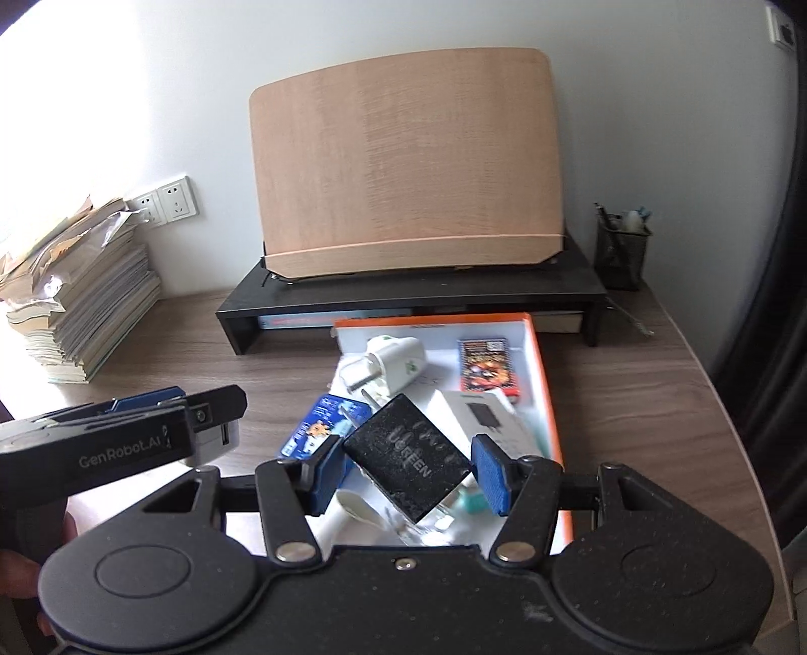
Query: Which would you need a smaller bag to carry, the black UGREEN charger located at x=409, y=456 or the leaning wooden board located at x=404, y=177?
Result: the black UGREEN charger
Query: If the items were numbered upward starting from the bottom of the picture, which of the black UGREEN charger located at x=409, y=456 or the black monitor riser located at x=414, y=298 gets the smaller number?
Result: the black UGREEN charger
